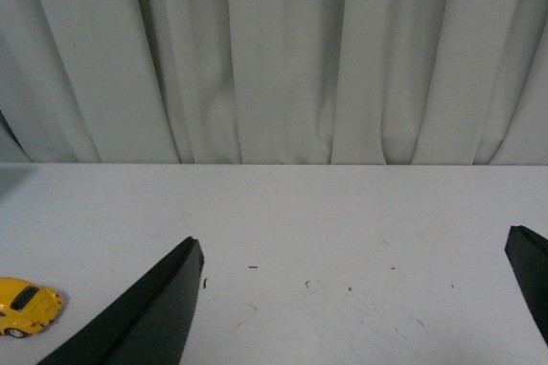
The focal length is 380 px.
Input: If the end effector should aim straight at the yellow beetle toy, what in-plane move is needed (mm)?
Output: left 262 mm, then down 222 mm
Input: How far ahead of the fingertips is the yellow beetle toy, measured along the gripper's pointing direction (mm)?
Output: ~151 mm
